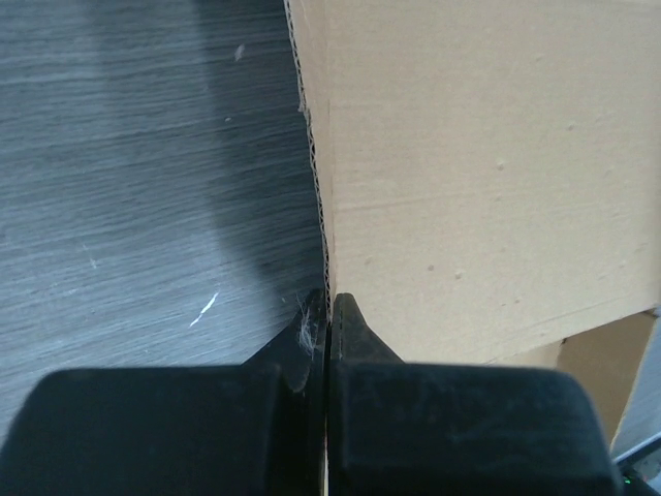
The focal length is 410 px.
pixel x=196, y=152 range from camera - 179mm
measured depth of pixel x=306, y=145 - 198mm
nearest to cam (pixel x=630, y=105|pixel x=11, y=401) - Pixel x=11, y=401
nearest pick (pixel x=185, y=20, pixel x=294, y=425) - Pixel x=294, y=425
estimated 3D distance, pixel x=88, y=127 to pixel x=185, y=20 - 58mm
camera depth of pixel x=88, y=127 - 159mm
